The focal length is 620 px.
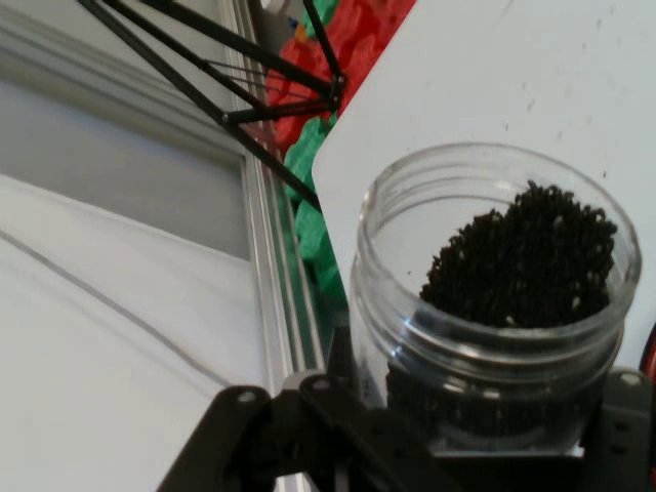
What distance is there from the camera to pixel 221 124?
76.9 centimetres

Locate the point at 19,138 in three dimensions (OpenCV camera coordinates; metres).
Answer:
(-0.406, -0.142, 0.826)

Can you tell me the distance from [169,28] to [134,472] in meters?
1.00

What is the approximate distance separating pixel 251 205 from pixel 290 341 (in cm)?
31.5

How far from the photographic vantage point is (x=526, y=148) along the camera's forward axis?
47.7 centimetres

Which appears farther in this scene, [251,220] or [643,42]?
[251,220]

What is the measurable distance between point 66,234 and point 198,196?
0.844ft

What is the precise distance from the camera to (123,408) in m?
0.63

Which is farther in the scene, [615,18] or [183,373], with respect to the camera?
[183,373]

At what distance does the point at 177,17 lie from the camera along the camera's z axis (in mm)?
774

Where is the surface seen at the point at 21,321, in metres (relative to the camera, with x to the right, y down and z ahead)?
(-0.313, 0.077, 0.638)

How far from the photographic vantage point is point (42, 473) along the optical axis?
54.2 cm

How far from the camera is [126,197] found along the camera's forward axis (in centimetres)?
87.7

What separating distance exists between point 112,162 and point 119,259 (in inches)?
7.76

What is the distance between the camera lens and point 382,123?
680mm

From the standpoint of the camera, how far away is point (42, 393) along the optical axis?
59.6cm

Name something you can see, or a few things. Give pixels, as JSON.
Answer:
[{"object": "jar", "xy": [491, 309]}]
